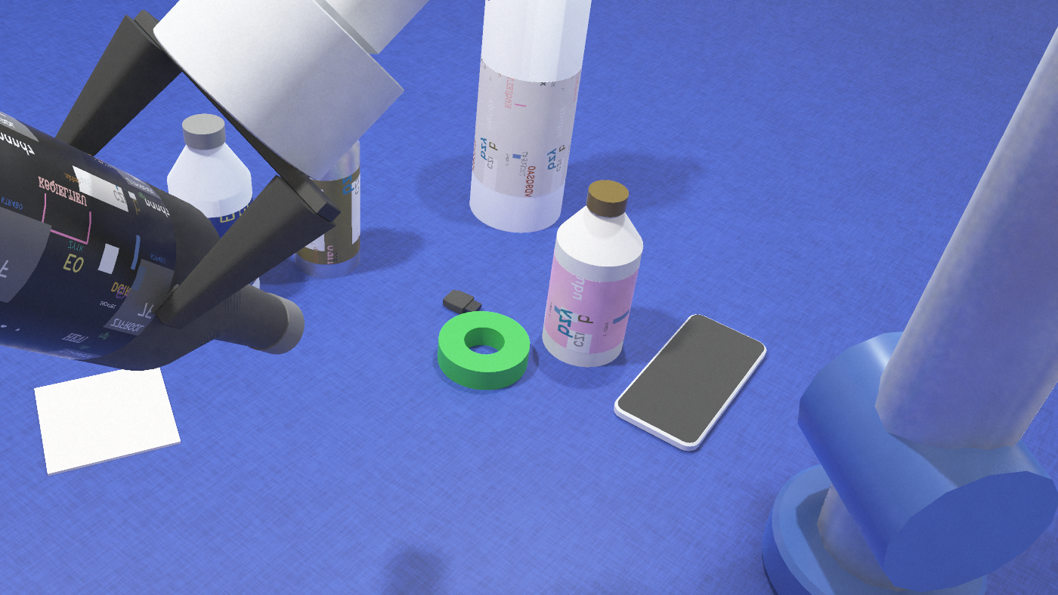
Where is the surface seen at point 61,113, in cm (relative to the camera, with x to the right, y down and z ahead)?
(-47.0, -18.5, 104.2)

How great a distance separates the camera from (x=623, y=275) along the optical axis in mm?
777

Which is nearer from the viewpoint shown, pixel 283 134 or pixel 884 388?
pixel 283 134

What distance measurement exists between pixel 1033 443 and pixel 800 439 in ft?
0.62

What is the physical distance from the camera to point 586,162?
1071mm

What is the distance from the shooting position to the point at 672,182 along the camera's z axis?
3.471 ft

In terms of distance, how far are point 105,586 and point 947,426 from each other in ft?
1.64

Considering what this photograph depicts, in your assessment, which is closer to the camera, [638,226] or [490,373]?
[490,373]

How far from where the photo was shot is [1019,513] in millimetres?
584

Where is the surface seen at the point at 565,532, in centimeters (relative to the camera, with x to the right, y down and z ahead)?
(2.5, 15.9, 69.9)

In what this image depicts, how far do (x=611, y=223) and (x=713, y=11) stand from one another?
75.0 centimetres

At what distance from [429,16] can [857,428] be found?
0.88 m

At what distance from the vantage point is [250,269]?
386mm

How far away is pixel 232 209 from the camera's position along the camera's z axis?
2.570ft

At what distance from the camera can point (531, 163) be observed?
916mm

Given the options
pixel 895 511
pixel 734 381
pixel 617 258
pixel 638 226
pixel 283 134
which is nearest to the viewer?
pixel 283 134

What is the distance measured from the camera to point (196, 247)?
412mm
